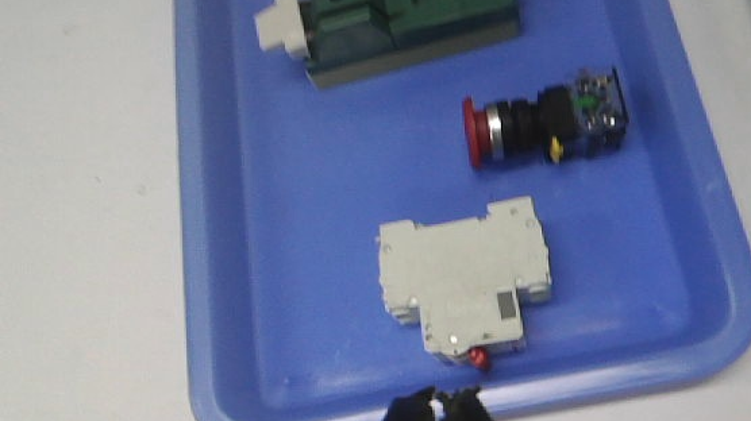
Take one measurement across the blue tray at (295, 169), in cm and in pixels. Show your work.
Actual span ~ 26.6 cm
Edges: (184, 225), (733, 202)
Span in pixels = sqrt((733 - 184)**2 + (225 - 202)**2) = 549 px
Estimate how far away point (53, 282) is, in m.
0.38
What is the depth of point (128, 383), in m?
0.36
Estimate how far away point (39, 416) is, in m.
0.36
